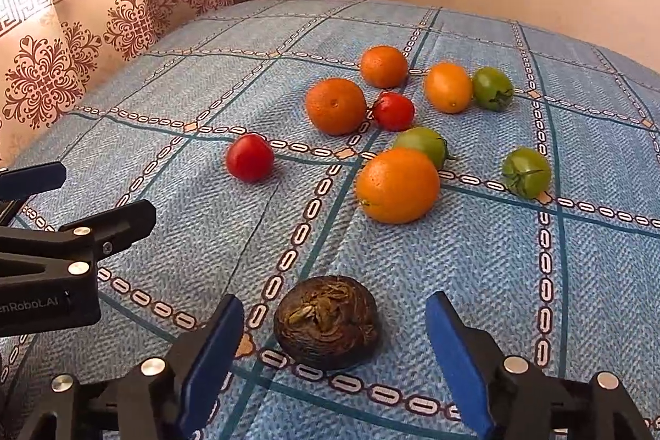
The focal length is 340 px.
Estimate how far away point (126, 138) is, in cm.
24.2
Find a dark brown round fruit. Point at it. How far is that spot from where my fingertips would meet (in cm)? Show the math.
Where the fingertips would meet: pixel (337, 304), depth: about 12.9 cm
Dark brown round fruit: pixel (326, 325), depth: about 11.6 cm
Ahead = object depth - fingertip depth = 11.6 - 12.9 = -1.3 cm
Right of the fingertips: about -0.4 cm
Down from the fingertips: about 0.4 cm
Total distance = sqrt(ahead^2 + right^2 + down^2) = sqrt((-1.3)^2 + (-0.4)^2 + 0.4^2) = 1.4 cm
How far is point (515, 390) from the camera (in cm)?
6.2
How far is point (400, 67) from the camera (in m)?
0.246
